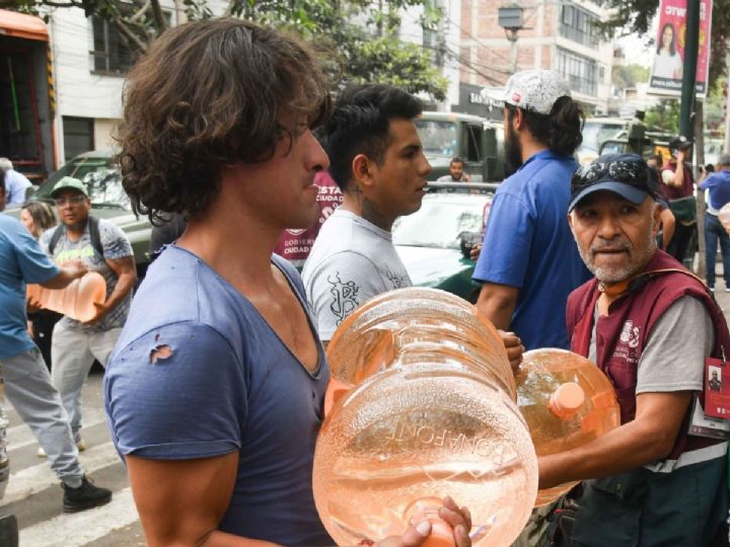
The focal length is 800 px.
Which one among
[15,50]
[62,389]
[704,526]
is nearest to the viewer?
[704,526]

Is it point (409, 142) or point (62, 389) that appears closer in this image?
point (409, 142)

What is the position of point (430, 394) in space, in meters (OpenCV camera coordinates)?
(0.11, 0.20, 1.32)

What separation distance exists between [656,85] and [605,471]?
6264 millimetres

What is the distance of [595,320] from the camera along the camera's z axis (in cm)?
232

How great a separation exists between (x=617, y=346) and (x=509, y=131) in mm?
1551

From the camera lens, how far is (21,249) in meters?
4.83

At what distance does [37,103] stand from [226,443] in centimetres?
1260

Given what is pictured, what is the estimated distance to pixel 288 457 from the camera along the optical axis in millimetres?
1376

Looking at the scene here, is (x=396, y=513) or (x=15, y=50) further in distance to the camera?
(x=15, y=50)

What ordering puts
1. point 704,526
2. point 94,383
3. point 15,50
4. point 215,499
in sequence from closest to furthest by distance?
point 215,499, point 704,526, point 94,383, point 15,50

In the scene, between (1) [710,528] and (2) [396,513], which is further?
(1) [710,528]

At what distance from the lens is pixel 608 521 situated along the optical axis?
2.14 m

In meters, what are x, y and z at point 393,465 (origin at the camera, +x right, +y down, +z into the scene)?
(0.05, 0.33, 1.36)

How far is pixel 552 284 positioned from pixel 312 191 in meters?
1.80

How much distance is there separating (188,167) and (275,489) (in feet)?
1.87

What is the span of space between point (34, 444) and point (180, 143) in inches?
212

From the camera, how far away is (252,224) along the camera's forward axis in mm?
1467

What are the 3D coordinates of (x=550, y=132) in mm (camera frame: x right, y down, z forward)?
(784, -599, 3362)

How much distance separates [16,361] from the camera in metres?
4.81

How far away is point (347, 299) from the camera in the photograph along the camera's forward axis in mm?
2316

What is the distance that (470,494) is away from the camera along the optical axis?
135 cm

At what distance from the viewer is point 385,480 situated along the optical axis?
1.36 meters
